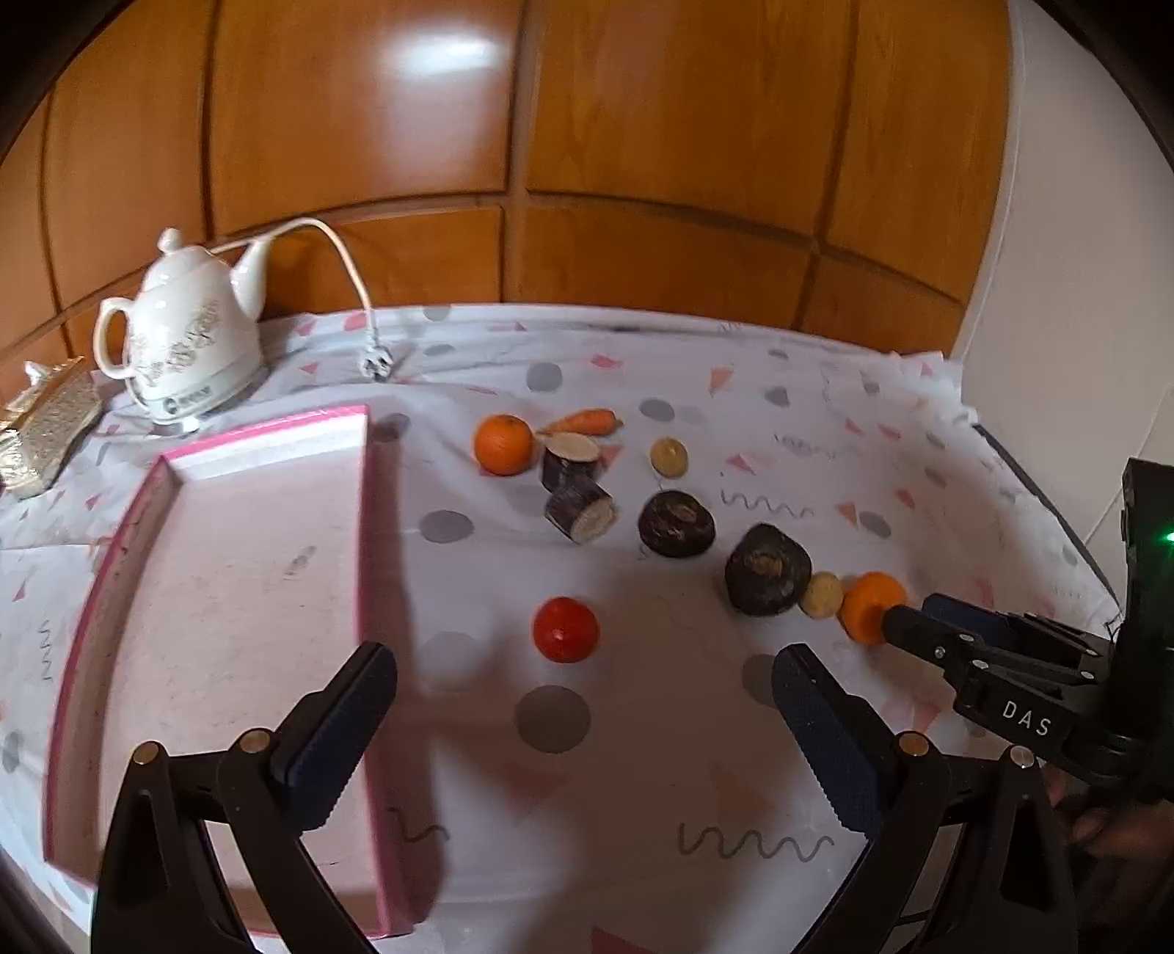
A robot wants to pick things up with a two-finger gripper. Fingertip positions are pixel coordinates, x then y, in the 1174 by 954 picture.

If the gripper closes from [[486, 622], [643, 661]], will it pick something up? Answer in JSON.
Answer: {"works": true}

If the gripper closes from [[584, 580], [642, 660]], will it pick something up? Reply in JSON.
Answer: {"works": false, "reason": "misses"}

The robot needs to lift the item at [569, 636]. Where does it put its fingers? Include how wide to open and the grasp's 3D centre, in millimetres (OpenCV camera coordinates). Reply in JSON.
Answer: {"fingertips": [[508, 630], [621, 647]], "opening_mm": 51, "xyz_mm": [-8, 57, 196]}

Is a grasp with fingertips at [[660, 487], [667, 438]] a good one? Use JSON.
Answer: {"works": true}

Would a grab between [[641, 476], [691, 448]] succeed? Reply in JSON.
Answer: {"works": true}

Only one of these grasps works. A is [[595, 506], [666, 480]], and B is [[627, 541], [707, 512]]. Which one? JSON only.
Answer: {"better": "B", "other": "misses"}

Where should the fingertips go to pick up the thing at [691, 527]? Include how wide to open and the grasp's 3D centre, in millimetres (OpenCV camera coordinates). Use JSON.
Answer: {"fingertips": [[624, 547], [718, 517]], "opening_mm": 69, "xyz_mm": [53, 12, 258]}

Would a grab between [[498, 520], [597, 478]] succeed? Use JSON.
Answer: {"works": false, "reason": "slips"}

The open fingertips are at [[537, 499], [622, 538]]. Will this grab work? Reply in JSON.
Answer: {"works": true}

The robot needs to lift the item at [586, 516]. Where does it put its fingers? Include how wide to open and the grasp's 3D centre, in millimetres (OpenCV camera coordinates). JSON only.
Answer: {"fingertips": [[513, 507], [644, 534]], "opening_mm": 75, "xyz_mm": [-3, 6, 251]}

